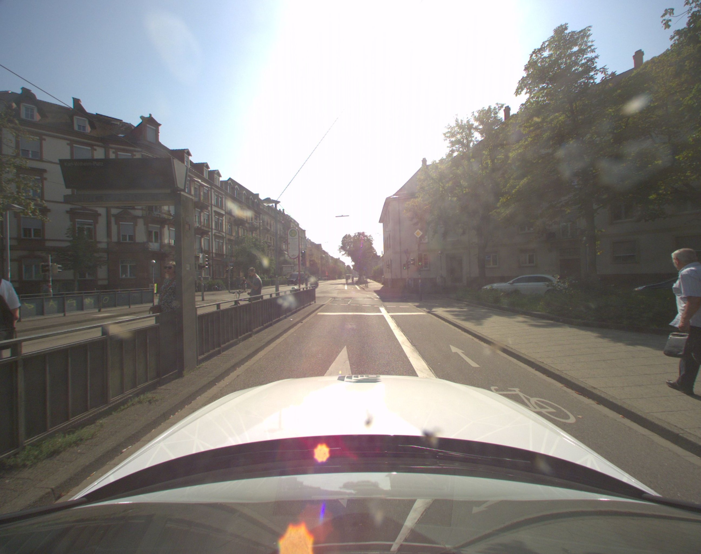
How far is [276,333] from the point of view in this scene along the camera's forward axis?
6790mm

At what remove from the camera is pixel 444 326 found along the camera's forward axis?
27.0 feet

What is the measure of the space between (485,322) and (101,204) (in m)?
9.14

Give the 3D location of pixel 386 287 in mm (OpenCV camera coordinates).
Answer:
(3942, 1490, 32770)

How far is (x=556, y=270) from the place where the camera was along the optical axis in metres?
22.6

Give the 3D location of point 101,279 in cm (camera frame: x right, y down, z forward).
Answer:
(-2576, 37, 2656)

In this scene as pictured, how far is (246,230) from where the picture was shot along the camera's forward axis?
51784 millimetres

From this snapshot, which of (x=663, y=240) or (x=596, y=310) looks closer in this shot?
(x=596, y=310)

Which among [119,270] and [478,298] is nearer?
[478,298]

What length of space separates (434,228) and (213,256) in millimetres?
32640

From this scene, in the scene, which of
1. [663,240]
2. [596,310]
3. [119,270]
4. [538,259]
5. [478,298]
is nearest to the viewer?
[596,310]

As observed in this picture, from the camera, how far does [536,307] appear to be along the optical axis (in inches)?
352

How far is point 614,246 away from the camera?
20.1 meters

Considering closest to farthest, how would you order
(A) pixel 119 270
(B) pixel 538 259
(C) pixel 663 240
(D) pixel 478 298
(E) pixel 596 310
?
(E) pixel 596 310 < (D) pixel 478 298 < (C) pixel 663 240 < (B) pixel 538 259 < (A) pixel 119 270

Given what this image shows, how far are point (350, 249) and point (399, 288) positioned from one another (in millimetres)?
42806

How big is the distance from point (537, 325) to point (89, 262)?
32947 mm

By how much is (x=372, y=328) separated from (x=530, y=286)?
11352mm

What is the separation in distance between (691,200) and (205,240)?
48597mm

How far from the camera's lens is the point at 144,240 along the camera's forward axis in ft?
92.1

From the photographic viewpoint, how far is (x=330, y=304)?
15338mm

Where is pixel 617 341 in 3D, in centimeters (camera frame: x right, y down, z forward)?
(509, 127, 510)

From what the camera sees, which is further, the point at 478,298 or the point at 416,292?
the point at 416,292

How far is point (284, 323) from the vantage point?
26.9 ft
